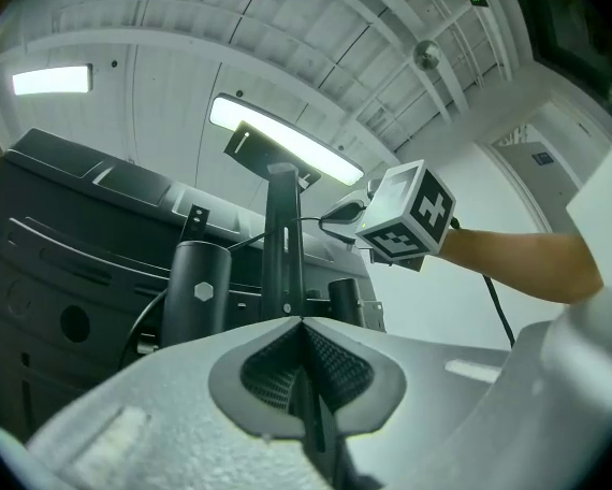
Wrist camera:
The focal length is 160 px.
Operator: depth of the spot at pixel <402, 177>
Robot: about 137 millimetres
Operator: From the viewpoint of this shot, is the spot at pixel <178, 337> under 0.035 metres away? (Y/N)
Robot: N
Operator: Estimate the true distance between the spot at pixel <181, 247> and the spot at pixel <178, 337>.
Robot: about 67 millimetres
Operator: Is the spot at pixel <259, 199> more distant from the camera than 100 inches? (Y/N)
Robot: N
